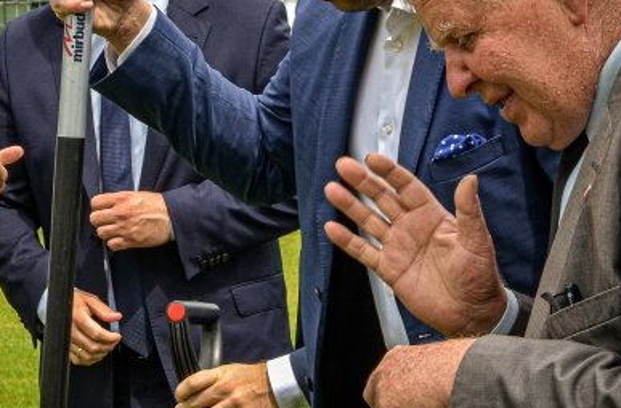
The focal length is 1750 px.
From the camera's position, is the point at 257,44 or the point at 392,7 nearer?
the point at 392,7

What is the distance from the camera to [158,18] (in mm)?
3218

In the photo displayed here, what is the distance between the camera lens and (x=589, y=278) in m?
2.23

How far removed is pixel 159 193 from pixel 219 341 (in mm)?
807

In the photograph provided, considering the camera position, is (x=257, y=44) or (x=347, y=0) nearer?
(x=347, y=0)

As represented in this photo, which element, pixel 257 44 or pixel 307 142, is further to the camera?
pixel 257 44

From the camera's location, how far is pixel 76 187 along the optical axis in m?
2.78

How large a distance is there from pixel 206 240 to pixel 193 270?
0.08 m

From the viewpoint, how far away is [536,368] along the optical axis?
7.12ft

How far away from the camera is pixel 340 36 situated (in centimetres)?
325

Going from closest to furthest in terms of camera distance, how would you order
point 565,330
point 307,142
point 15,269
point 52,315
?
point 565,330 < point 52,315 < point 307,142 < point 15,269

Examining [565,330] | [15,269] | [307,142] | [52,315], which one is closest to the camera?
[565,330]

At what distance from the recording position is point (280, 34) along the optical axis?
4575mm

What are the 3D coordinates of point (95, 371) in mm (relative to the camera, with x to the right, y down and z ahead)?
(-525, 410, 4264)

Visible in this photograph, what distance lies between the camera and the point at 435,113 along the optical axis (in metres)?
2.99

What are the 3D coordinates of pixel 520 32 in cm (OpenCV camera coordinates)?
(28, -23, 234)

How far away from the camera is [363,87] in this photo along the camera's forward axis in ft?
10.6

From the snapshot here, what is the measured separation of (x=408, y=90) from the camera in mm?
3052

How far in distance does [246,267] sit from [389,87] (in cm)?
139

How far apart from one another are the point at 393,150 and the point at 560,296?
0.90 meters

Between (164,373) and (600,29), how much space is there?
2157 mm

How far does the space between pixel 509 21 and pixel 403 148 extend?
71 centimetres

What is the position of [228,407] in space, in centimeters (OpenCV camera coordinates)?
(-16, 39, 335)
